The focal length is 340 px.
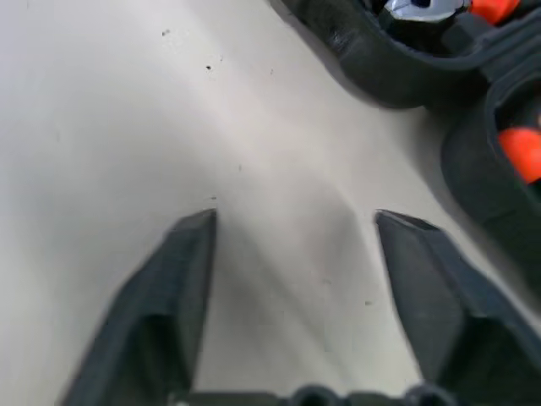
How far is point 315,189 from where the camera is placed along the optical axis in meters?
0.117

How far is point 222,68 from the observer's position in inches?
4.96

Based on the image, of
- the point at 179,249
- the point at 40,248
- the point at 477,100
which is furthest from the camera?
the point at 477,100

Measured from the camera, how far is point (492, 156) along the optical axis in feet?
0.345

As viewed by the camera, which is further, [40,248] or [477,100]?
[477,100]

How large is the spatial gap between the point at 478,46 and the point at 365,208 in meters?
0.073

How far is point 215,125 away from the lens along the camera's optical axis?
11.8 cm

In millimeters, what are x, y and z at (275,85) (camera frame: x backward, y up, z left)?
(-128, 46, -2)

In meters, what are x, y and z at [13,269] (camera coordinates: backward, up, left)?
(-0.092, -0.019, 0.073)

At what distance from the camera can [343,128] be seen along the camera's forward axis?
0.128m

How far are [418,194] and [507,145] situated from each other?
34mm

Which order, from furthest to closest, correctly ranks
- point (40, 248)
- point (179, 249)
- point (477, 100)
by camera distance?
point (477, 100)
point (40, 248)
point (179, 249)

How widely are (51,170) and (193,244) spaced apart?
0.061 meters

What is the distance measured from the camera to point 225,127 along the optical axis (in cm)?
11.9

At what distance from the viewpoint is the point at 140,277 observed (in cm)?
6.8

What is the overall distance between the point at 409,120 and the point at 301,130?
0.155ft

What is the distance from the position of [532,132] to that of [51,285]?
0.531 ft

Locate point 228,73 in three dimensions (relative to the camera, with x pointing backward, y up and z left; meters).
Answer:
(-0.126, 0.050, 0.016)

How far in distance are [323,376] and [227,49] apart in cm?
12.0

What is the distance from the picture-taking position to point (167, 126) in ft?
0.375

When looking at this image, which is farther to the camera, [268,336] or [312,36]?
[312,36]

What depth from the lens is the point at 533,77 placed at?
0.118 metres
